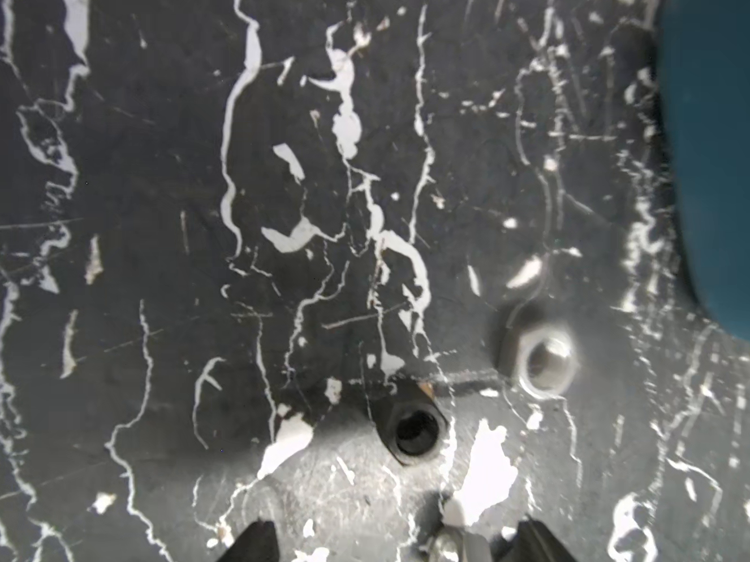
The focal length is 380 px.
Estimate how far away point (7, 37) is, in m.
0.094
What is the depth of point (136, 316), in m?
0.109
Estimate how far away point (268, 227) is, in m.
0.114
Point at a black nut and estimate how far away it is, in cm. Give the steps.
Pixel: (409, 420)
Edge pixels: (384, 443), (433, 403)
Size in the image = sqrt((433 - 384)^2 + (443 - 403)^2) = 63 px
True size: about 2.0 cm
Distance from the camera = focal length * true size / size in the image = 380 * 2.0 / 63 = 12.1 cm
